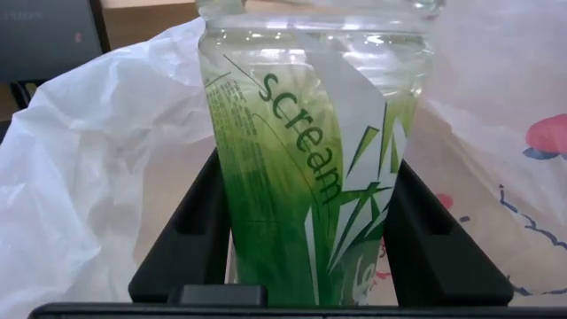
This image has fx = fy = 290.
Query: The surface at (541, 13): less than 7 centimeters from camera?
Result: no
